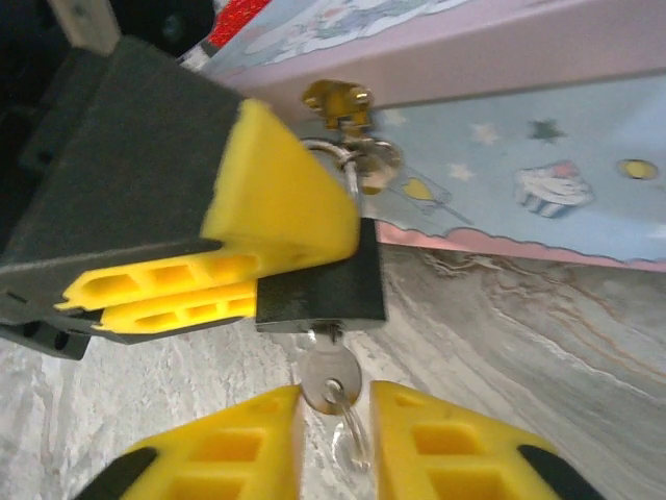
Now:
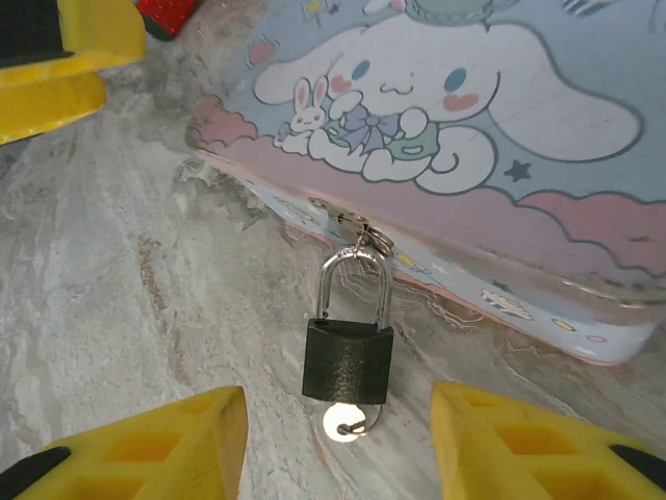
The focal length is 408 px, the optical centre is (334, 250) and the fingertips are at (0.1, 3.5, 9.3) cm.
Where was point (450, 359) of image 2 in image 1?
[434, 302]
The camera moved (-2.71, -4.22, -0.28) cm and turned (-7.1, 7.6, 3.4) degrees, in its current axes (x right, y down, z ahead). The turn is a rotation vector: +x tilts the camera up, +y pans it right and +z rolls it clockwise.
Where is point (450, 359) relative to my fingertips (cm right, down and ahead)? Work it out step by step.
Same point in image 1: (434, 302)
Lens distortion: small
With the camera's turn undone = (434, 302) rotated by (7.1, -7.6, -3.4) degrees = (379, 246)
Disparity in y = 246 - 359 = -113 px
Pixels from centre = 246 - 250 = -4 px
Depth = (focal length * move down - pixels from centre * move ahead) / disparity = (408 * (-4.22) - (-4) * (-0.28)) / (-113) = (-1721.76 - 1.12) / (-113) = -1722.88 / (-113) = 15.2 cm
Right of the camera = (x - centre x) * depth / focal length = (450 - 334) * 15.2 / 408 = 4.3 cm
Down from the camera = (y - centre y) * depth / focal length = (359 - 250) * 15.2 / 408 = 4.1 cm
Offset = (right, down, depth) - fingertips = (4.3, 4.1, 15.2) - (0.1, 3.5, 9.3) = (4.2, 0.6, 5.9) cm
Between the fingers? no
